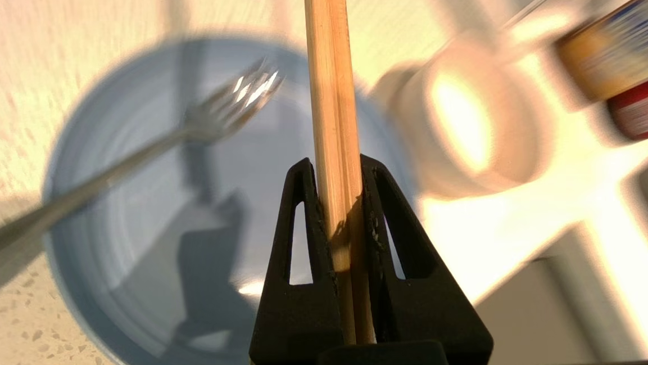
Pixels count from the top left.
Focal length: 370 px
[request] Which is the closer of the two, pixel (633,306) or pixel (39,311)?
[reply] Pixel (39,311).
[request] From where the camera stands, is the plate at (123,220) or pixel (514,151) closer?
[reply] The plate at (123,220).
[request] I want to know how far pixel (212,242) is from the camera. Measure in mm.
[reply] About 194 mm.
